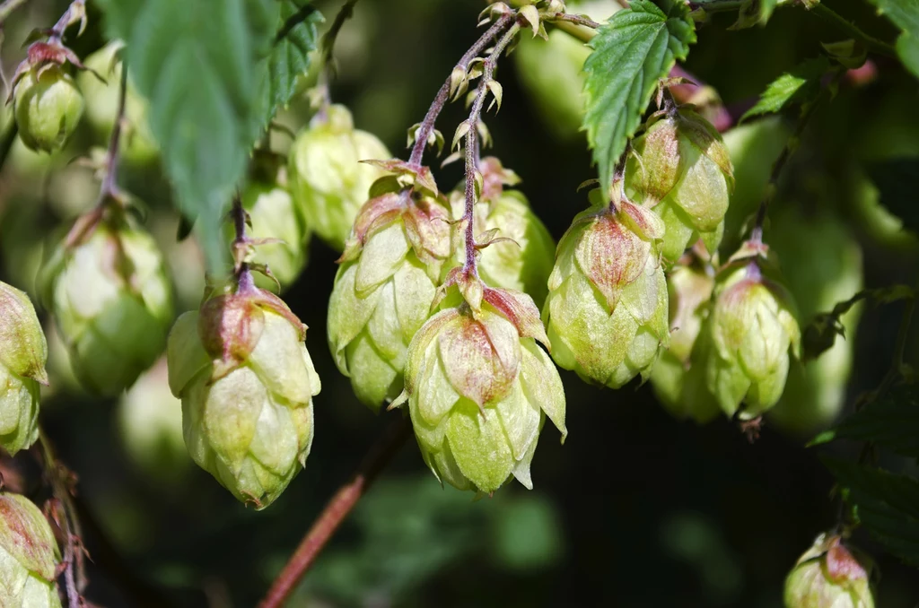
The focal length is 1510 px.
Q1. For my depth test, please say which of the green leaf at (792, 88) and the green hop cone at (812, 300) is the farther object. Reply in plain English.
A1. Comparing the green hop cone at (812, 300) and the green leaf at (792, 88), the more distant object is the green hop cone.

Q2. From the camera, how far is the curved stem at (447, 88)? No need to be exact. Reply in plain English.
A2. The camera depth at the curved stem at (447, 88) is 22 centimeters.

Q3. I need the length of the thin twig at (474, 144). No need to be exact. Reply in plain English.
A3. Lengthwise, the thin twig at (474, 144) comes in at around 4 centimeters.

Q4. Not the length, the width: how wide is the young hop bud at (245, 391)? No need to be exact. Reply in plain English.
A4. The span of the young hop bud at (245, 391) from edge to edge is 2 centimeters.

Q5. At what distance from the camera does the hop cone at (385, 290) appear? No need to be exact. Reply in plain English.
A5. The distance from the camera to the hop cone at (385, 290) is 22 centimeters.

